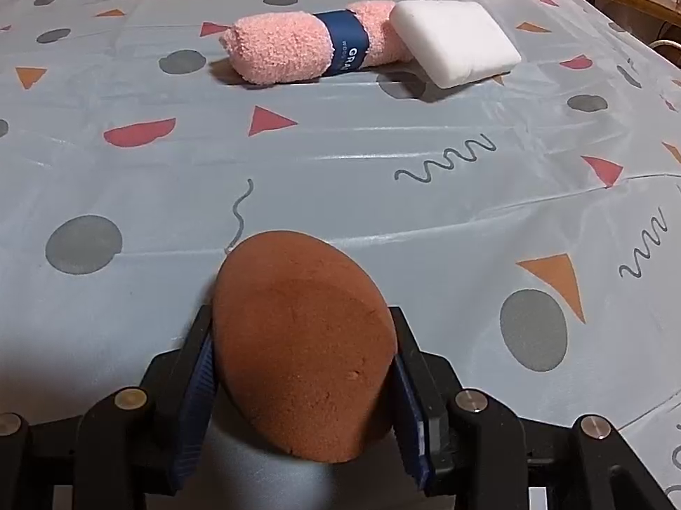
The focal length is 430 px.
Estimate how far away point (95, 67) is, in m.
0.26
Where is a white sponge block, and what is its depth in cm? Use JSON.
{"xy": [455, 41], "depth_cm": 23.1}
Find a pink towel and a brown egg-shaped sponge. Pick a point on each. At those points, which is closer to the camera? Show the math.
Pink towel: pixel (276, 48), depth ≈ 22.4 cm
Brown egg-shaped sponge: pixel (303, 332), depth ≈ 9.3 cm
Comparison: 9.3 < 22.4
Closer to the camera: brown egg-shaped sponge
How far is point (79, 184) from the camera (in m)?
0.18
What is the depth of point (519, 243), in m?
0.16
